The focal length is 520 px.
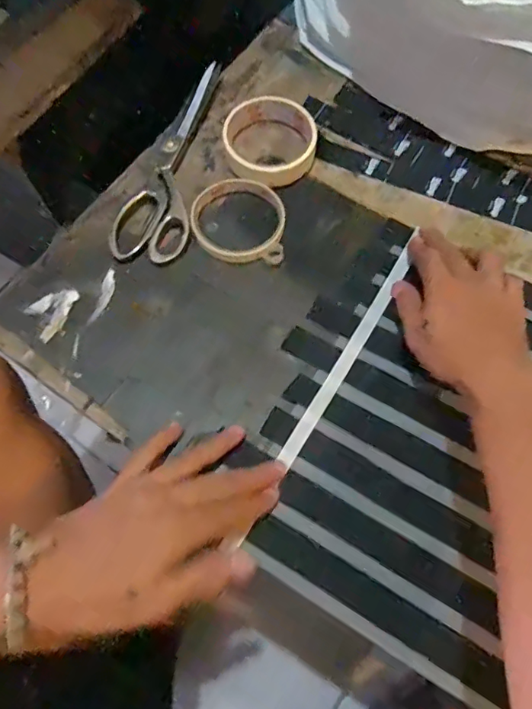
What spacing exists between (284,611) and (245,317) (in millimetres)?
468

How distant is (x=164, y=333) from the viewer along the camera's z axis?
0.444 meters

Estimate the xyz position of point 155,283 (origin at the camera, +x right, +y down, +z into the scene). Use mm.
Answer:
(-99, -63, 461)

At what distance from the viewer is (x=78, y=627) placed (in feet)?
0.923

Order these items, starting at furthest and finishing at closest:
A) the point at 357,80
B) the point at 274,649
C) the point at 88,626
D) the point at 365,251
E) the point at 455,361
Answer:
the point at 274,649, the point at 357,80, the point at 365,251, the point at 455,361, the point at 88,626

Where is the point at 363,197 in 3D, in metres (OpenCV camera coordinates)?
(0.094, -0.153, 0.502)

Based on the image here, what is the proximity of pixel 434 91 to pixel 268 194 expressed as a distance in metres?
0.203

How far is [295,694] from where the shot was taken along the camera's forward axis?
671 millimetres

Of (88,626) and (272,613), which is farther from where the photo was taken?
(272,613)

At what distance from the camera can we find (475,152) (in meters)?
0.512

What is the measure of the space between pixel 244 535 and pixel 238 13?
520mm

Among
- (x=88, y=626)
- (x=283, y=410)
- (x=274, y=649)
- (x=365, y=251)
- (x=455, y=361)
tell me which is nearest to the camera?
(x=88, y=626)

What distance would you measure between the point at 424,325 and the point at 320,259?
123 mm

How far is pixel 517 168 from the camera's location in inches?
19.88

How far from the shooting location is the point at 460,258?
1.425 feet

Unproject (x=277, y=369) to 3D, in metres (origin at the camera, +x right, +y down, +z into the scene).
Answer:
(0.010, 0.012, 0.428)

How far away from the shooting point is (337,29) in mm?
532

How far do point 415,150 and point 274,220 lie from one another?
0.550ft

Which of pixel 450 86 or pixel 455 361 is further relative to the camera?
pixel 450 86

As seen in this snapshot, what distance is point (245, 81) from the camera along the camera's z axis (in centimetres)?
54.5

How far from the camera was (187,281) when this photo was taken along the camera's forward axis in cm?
46.1

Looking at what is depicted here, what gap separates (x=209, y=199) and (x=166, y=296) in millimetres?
106

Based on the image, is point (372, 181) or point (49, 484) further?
point (372, 181)
